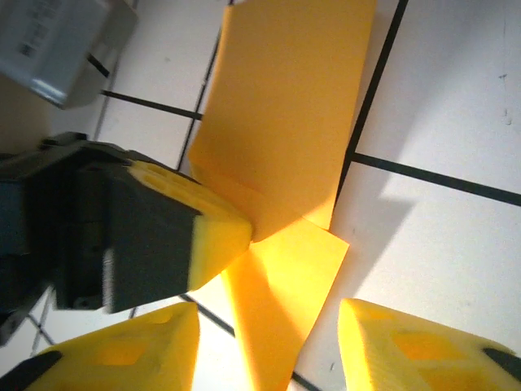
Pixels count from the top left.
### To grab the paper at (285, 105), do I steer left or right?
right

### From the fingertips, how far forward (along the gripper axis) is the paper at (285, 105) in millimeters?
95 mm

